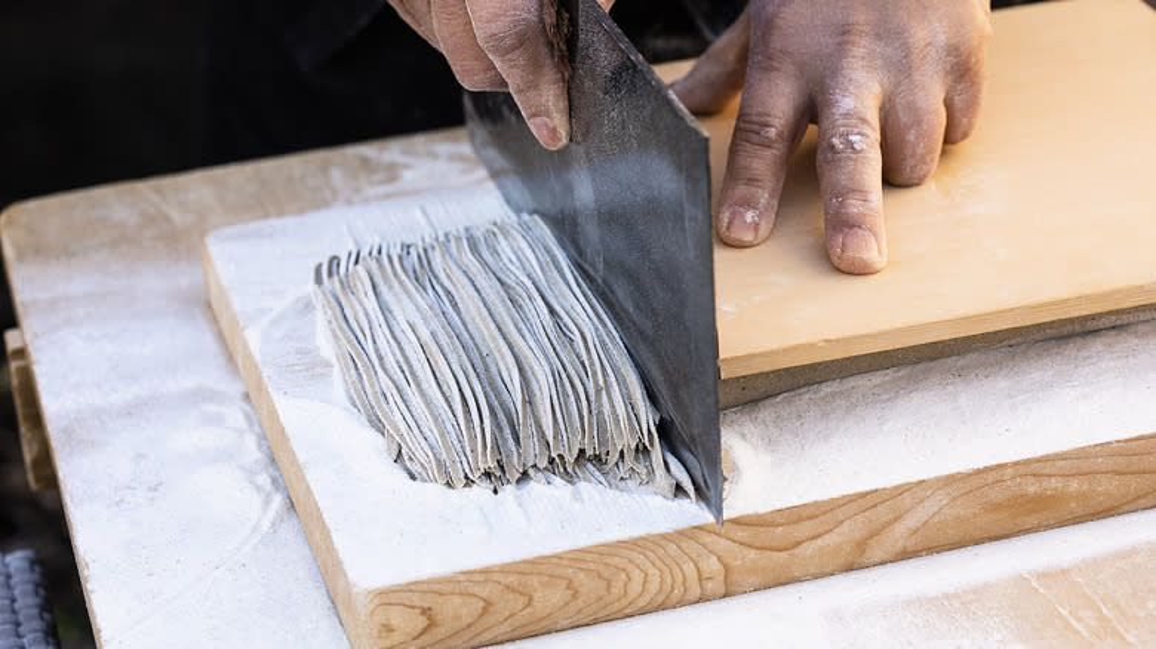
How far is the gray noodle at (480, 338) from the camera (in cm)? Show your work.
Edge pixels: (314, 270), (694, 495)
Physical size ≈ 12.9 cm
Size in pixels = √((694 - 314)² + (495 - 270)²) = 442 px
Focal length ≈ 2840 px
Distance from the camera = focal length · physical size / size in pixels = 2840 · 12.9 / 442 = 82.9 cm
